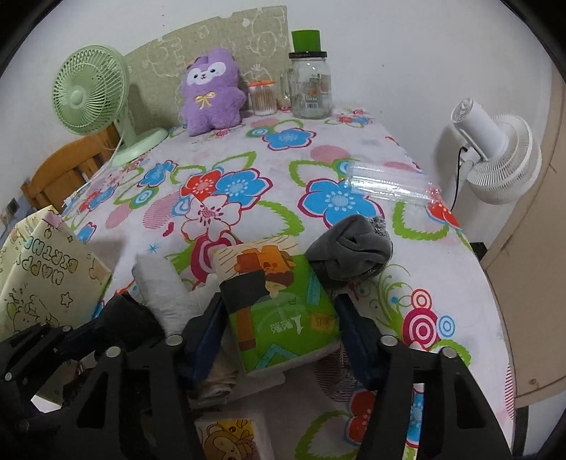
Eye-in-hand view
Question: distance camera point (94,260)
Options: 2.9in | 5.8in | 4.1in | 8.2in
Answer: 5.8in

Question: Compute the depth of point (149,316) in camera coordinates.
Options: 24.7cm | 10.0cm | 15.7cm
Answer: 10.0cm

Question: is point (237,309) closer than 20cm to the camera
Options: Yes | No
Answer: Yes

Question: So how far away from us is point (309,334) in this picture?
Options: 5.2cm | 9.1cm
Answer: 9.1cm

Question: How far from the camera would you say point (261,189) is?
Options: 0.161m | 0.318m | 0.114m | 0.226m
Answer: 0.226m

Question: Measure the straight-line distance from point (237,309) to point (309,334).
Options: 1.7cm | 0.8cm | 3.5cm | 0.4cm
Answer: 3.5cm

